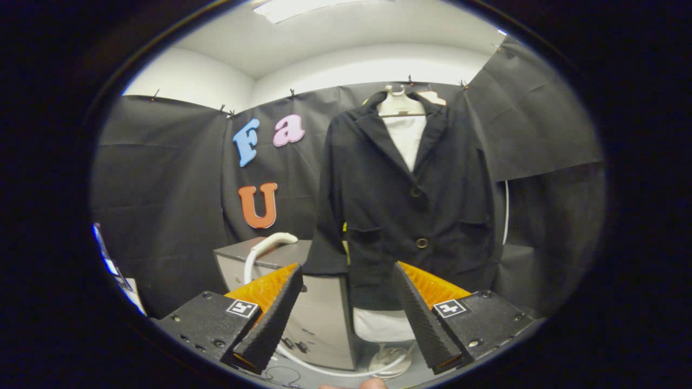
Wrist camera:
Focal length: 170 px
**Question:** Let me know the depth of the point at column 343, row 296. Give it in cm. Just the number.
**Answer:** 38.3

**Question:** Of the point at column 234, row 185 and the point at column 425, row 179, is the latter farther from the camera?
**Answer:** no

**Question:** Could you estimate how far the pale mannequin torso near column 404, row 132 is from the camera in cm? Just the number.
**Answer:** 42.3

**Question:** Who's closer to the camera, the point at column 485, row 271 or the point at column 251, row 236?
**Answer:** point at column 485, row 271

**Question:** please estimate depth for the point at column 365, row 282
Give it in cm. Just the number.
**Answer:** 35.4

